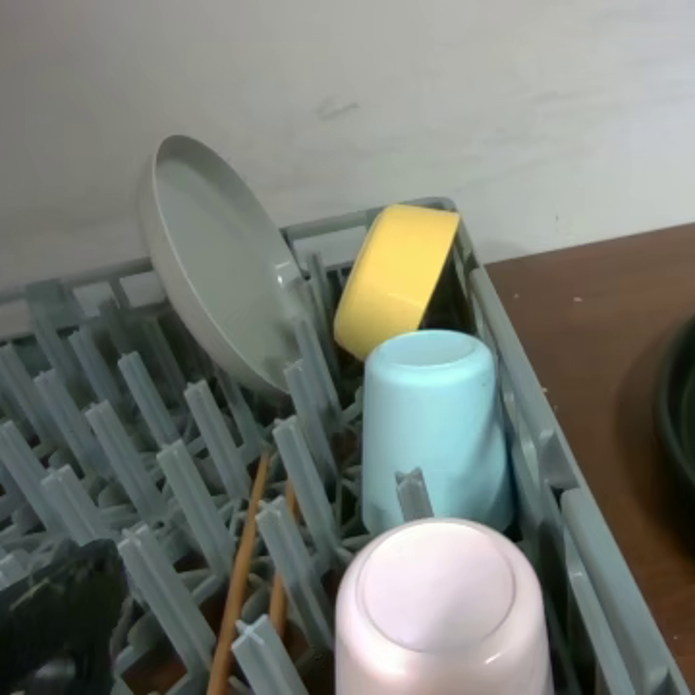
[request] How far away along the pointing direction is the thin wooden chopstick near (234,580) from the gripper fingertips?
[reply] Around 5.8 in.
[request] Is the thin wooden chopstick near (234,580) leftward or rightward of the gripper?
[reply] Left.
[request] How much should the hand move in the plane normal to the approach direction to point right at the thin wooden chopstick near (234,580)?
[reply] 3.7 in to the left, 6.2 in down.
